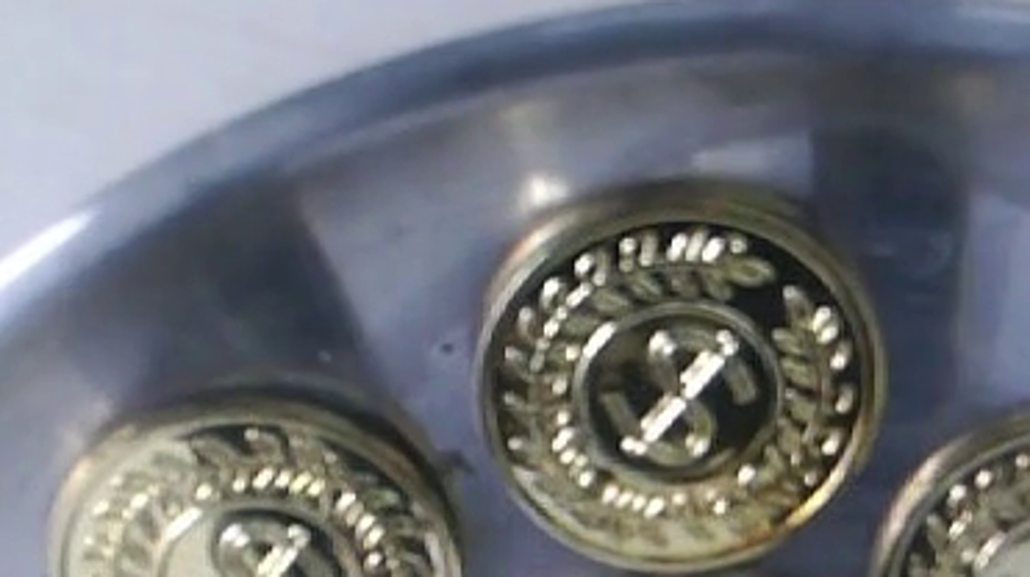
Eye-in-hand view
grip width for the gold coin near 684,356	3.4 cm
